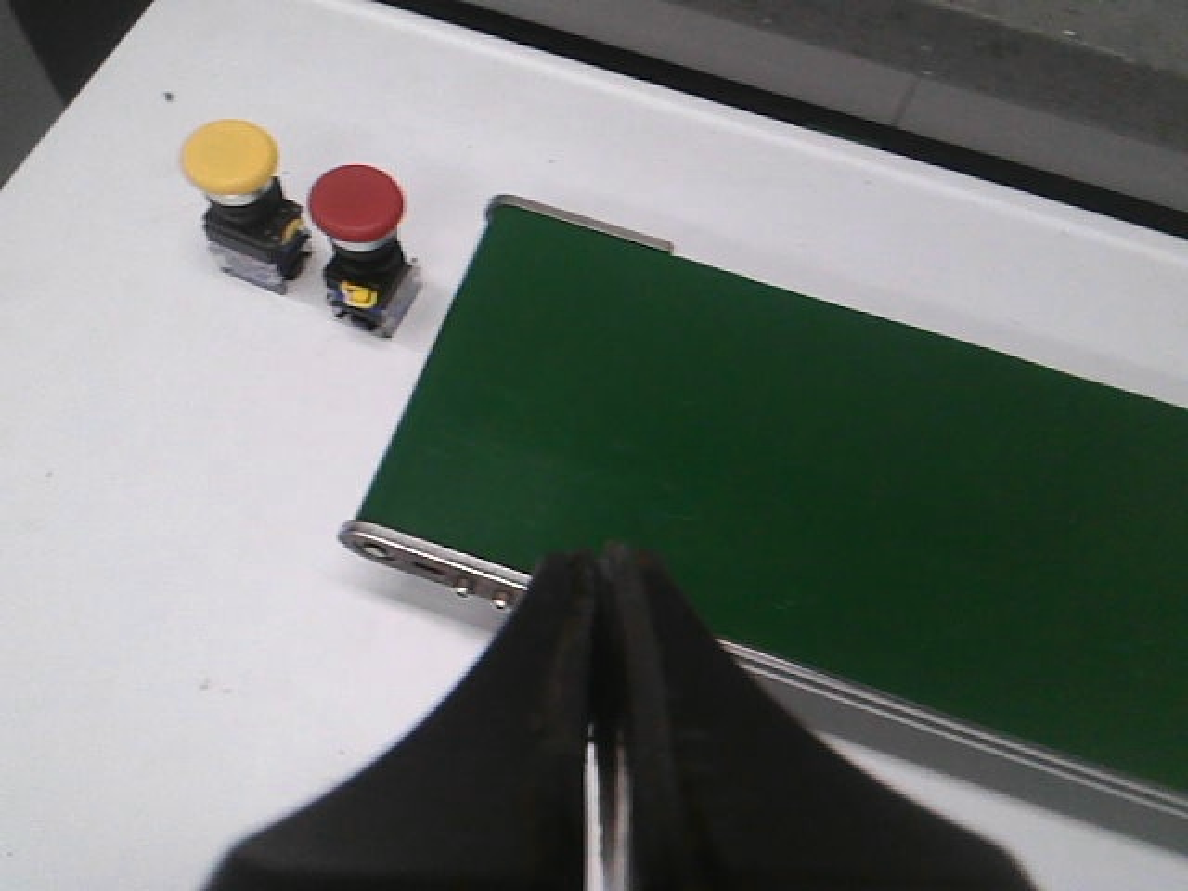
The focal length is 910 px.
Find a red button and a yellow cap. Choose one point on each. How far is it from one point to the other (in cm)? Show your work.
Red button: at (357, 203), depth ≈ 36.5 cm
Yellow cap: at (229, 156), depth ≈ 36.8 cm
Difference across the image ≈ 5.5 cm
Depth difference = 36.8 - 36.5 = 0.3 cm
Distance = sqrt(difference across the image^2 + depth difference^2) = sqrt(5.5^2 + 0.3^2) = 5.5 cm
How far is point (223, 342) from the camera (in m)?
0.41
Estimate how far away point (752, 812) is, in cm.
6.4
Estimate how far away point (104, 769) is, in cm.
32.7
